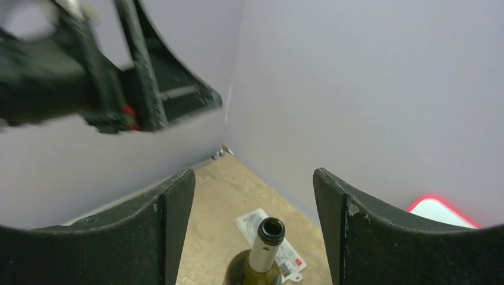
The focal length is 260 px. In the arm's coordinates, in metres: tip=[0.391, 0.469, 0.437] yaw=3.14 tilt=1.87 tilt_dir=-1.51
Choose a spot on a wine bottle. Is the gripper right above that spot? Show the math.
Wine bottle: pixel (252, 268)
Spot straight below the gripper: below the image
Gap right in the image ≈ 0.033 m
Gap up in the image ≈ 0.055 m
Image right, in the arm's axes = (cos(yaw), sin(yaw)) = (cos(3.14), sin(3.14)) = (-1.000, 0.002)
Image up, in the arm's axes = (-sin(yaw), cos(yaw)) = (-0.002, -1.000)
Move = gap right × image right + gap up × image up = 0.033 × (-1.000, 0.002) + 0.055 × (-0.002, -1.000) = (-0.033, -0.055) m
Goal = tip + move = (0.391, 0.469) + (-0.033, -0.055) = (0.358, 0.414) m
Distance to move = √((-0.033)² + (-0.055)²) = 0.064 m
Lined up (within 0.02 m)? 0.064 ≥ 0.02, so no
